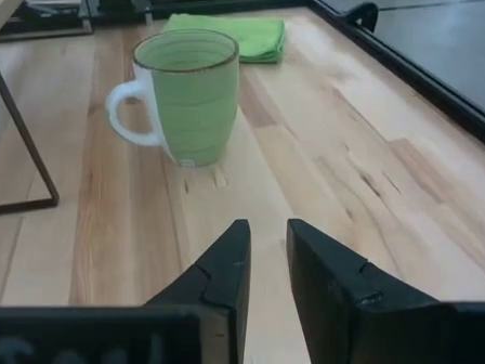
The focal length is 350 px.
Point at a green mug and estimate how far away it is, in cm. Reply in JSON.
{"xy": [186, 95], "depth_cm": 27.2}
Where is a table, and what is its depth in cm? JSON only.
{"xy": [374, 180], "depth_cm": 32.3}
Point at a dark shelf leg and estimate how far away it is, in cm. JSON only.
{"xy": [13, 109], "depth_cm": 24.0}
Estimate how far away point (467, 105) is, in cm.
39.2
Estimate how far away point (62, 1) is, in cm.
65.4
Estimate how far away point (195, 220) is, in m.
0.29
